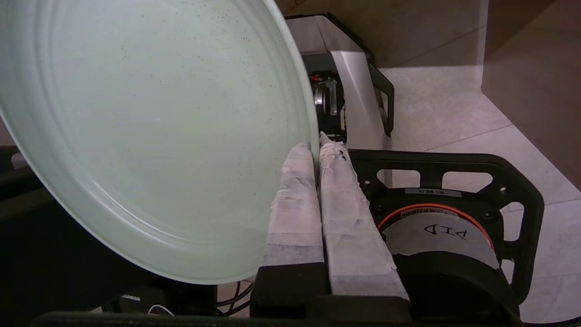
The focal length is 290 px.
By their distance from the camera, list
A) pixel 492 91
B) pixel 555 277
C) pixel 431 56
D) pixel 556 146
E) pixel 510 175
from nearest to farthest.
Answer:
pixel 510 175
pixel 556 146
pixel 492 91
pixel 431 56
pixel 555 277

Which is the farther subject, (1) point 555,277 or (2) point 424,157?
(1) point 555,277

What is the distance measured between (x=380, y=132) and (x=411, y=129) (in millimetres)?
256

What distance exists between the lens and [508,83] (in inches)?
26.58

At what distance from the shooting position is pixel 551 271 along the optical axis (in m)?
1.159

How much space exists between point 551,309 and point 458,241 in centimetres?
155.5

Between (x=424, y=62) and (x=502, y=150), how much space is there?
0.411 metres

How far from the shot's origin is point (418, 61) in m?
0.973

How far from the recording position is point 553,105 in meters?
0.470

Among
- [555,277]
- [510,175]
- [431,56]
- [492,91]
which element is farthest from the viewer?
[555,277]

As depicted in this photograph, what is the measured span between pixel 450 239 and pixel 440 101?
950 millimetres

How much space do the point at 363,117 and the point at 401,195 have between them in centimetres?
65.1

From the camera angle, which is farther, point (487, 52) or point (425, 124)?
point (425, 124)

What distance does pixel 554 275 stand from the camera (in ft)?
3.814

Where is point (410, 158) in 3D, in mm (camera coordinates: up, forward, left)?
(6, 252, -103)

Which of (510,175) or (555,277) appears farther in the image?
(555,277)

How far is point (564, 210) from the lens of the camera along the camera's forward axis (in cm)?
104.0

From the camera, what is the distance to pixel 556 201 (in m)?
1.033

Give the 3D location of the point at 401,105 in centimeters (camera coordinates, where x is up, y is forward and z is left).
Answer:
(21.6, 105.1, -39.6)

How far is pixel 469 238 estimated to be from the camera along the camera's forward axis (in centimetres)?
19.5

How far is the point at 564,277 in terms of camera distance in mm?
1152

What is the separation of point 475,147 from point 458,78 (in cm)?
25.1

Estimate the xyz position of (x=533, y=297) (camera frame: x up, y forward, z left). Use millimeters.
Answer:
(-561, 1234, -1032)
